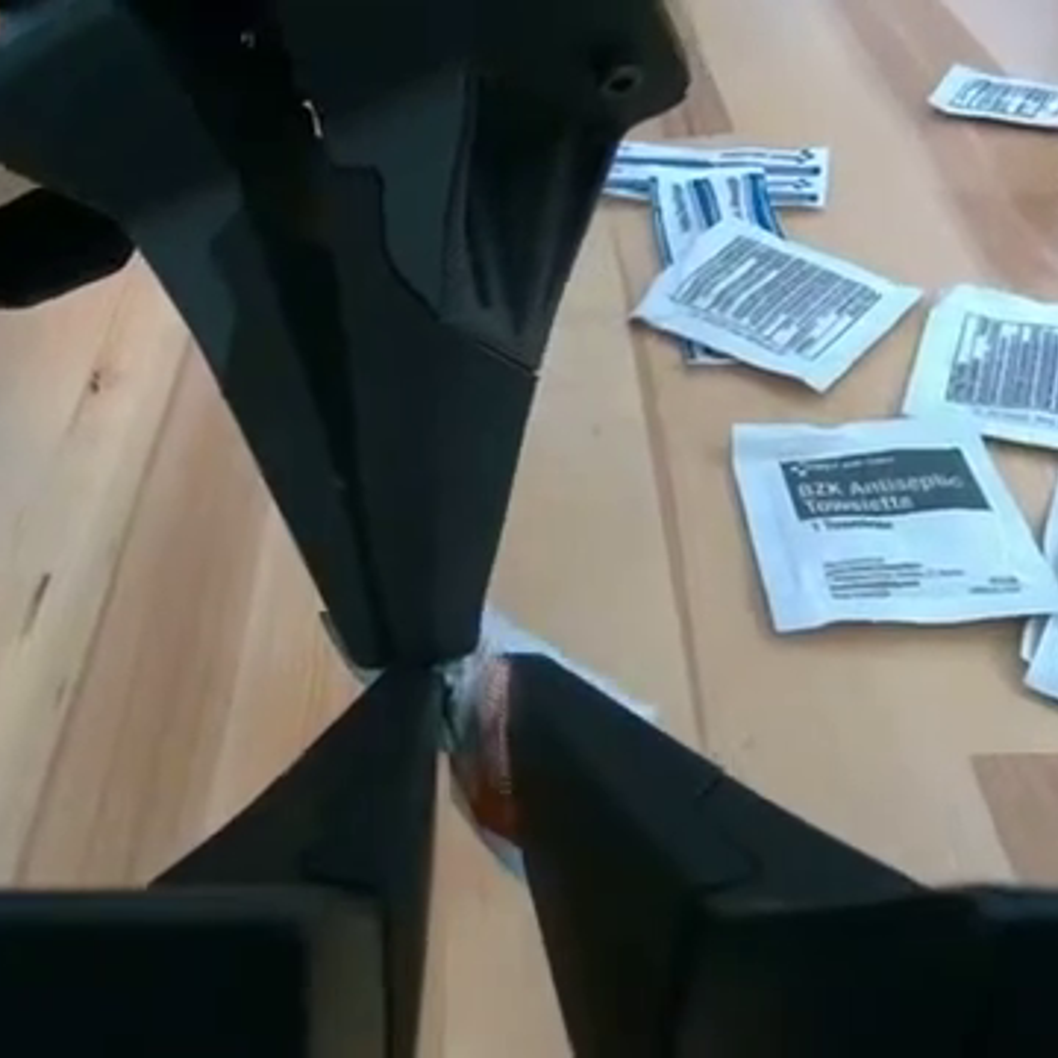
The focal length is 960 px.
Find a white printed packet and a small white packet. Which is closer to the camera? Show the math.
White printed packet: at (889, 530), depth ≈ 19.3 cm
Small white packet: at (789, 310), depth ≈ 24.6 cm
Compare the depths: 19.3 < 24.6
Closer to the camera: white printed packet
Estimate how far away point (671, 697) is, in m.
0.178
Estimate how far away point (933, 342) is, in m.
0.231
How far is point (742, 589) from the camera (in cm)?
19.2
